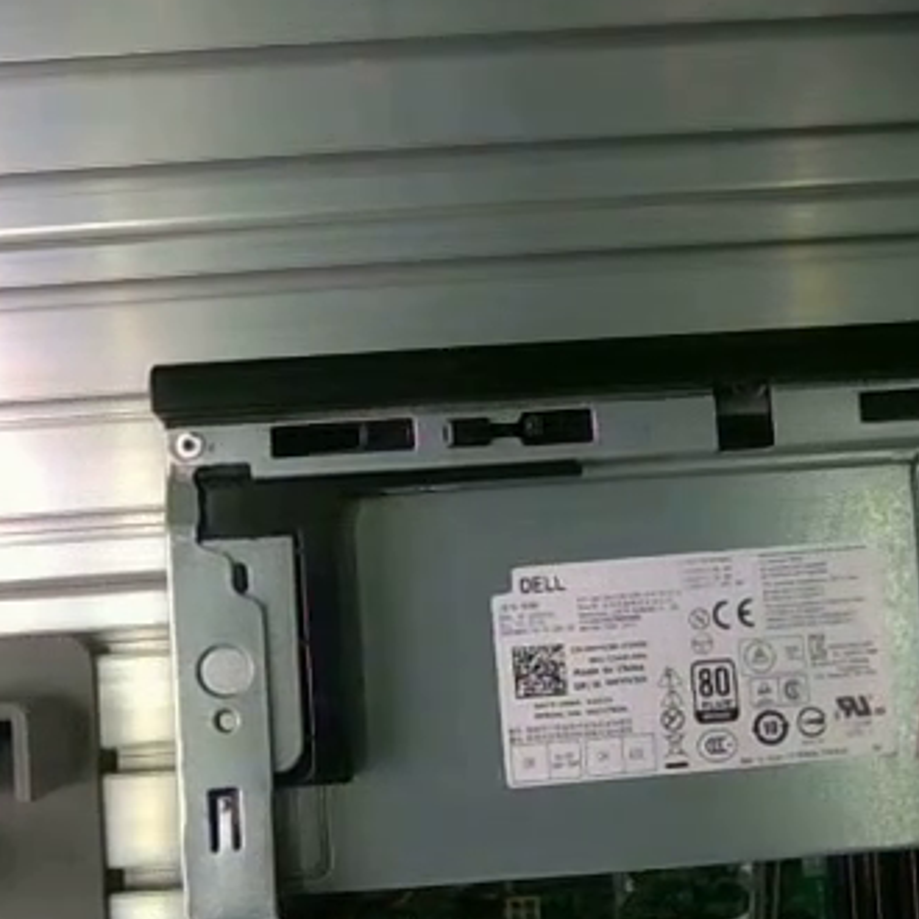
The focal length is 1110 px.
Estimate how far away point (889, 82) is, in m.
0.387
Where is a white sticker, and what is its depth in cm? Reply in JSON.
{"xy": [686, 661], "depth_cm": 21.5}
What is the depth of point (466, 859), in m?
0.212
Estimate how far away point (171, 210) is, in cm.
37.9
